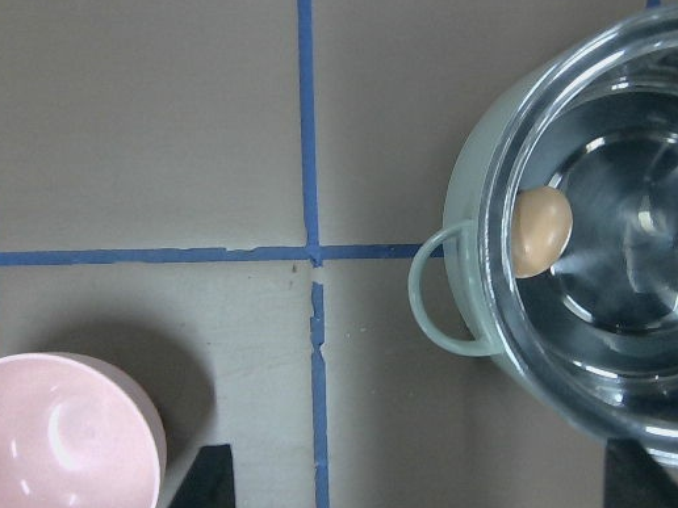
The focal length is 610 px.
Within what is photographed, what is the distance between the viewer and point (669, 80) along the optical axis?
0.35 meters

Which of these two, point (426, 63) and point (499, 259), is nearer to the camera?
point (499, 259)

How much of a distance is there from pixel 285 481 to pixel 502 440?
16.1 centimetres

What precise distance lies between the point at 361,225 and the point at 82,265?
0.20 meters

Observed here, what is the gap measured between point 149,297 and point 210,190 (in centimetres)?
8.9

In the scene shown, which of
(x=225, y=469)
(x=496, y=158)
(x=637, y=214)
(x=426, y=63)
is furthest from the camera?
(x=426, y=63)

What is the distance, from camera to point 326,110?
431mm

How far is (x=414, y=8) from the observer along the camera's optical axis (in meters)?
0.42

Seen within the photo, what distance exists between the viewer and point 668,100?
368 mm

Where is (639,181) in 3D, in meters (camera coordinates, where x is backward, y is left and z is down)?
(-0.385, -0.194, -0.047)

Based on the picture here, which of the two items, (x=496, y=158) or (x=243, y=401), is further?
(x=243, y=401)

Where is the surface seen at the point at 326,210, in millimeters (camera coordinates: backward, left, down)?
(-436, 9, -31)

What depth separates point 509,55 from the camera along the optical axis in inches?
16.59

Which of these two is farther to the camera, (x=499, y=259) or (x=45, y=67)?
(x=45, y=67)

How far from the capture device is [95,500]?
0.44m

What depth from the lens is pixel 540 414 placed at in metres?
0.44

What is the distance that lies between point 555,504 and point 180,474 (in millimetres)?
274

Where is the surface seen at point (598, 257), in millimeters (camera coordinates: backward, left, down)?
(-389, -169, 3)

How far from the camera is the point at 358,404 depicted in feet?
1.46

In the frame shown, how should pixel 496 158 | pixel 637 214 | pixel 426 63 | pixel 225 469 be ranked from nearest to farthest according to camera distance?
pixel 225 469, pixel 496 158, pixel 637 214, pixel 426 63

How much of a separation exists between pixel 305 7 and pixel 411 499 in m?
0.36

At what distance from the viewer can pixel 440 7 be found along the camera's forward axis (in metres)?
0.42

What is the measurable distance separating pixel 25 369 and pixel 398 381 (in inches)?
9.92
